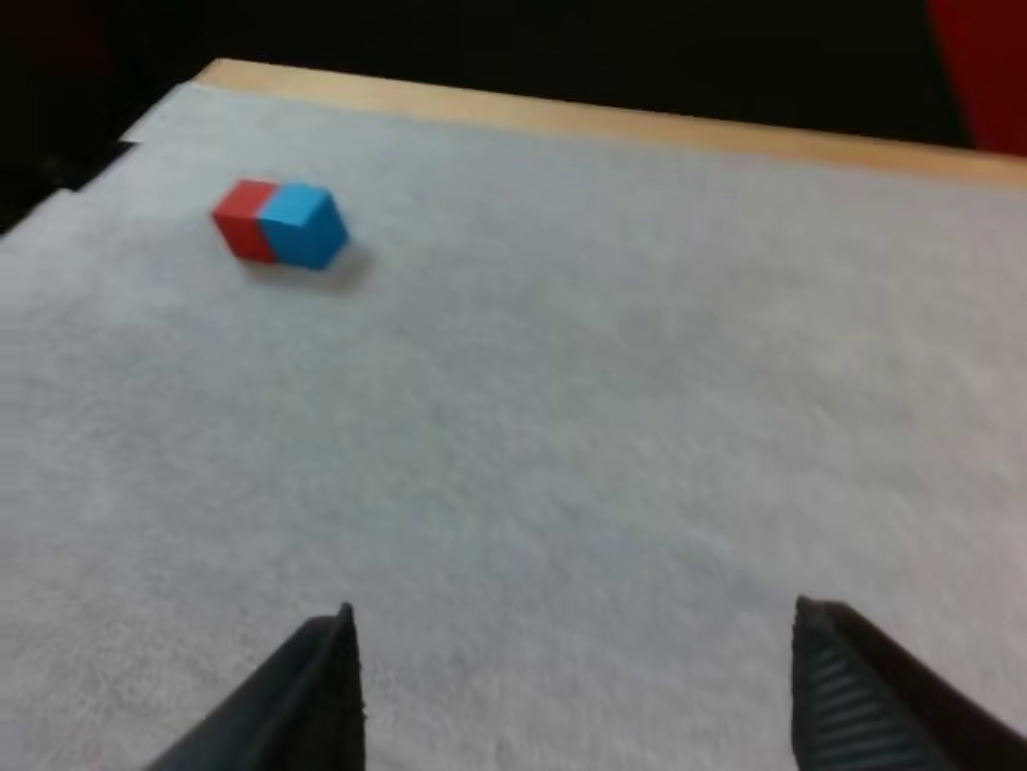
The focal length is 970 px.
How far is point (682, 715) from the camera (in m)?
0.431
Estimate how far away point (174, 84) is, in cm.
94.0
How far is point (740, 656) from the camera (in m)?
0.444
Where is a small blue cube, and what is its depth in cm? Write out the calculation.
Pixel: (300, 220)
Edge pixels: (282, 185), (323, 267)
Apparent span = sqrt((323 - 282)**2 + (267 - 185)**2) = 92 px
Real span ~ 6.2 cm
Depth = focal length * real span / apparent span = 970 * 6.2 / 92 = 65.4 cm
